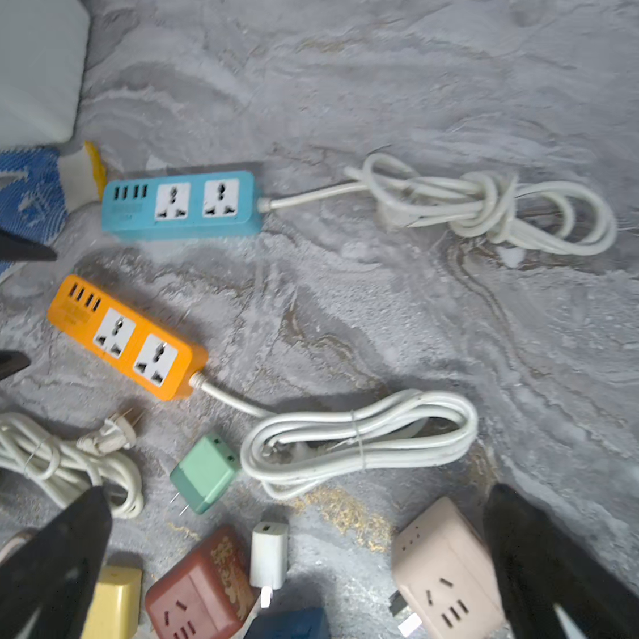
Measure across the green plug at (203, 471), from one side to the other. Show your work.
True span ≈ 4.4 cm
Edge pixels: (186, 455), (225, 491)
Apparent span = √((225 - 186)² + (491 - 455)²) = 53 px
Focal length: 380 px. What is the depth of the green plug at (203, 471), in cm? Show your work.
Depth = focal length × true span / apparent span = 380 × 4.4 / 53 = 31.5 cm
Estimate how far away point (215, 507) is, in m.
0.333
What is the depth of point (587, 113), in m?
0.335
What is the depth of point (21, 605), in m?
0.068
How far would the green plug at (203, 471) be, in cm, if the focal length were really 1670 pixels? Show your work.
Depth = focal length × true span / apparent span = 1670 × 4.4 / 53 = 138.6 cm
